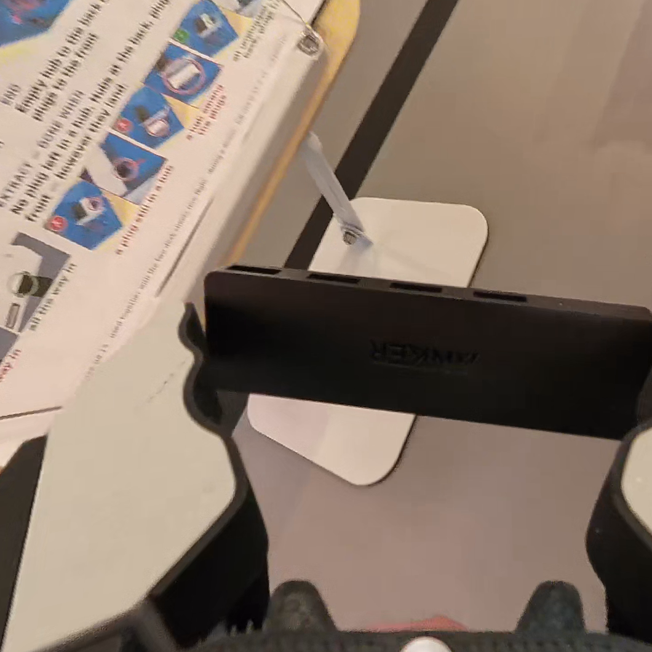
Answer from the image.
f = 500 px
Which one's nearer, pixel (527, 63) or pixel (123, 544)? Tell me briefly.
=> Pixel (123, 544), by the look of it.
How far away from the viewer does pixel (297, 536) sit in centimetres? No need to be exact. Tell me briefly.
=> Looks like 37 cm.
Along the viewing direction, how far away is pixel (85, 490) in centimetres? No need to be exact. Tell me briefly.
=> Approximately 8 cm.
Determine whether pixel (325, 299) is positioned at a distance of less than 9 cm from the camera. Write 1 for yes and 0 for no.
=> 0
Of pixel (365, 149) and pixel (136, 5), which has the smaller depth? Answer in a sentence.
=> Pretty sure it's pixel (136, 5).
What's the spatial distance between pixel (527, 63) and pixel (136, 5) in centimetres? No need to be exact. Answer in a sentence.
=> It comes to 30 cm.
